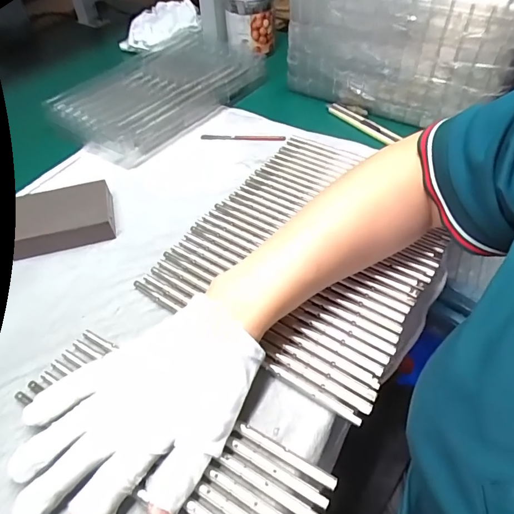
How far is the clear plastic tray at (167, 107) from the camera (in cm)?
57.1
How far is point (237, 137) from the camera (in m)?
0.512
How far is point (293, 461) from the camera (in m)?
0.251
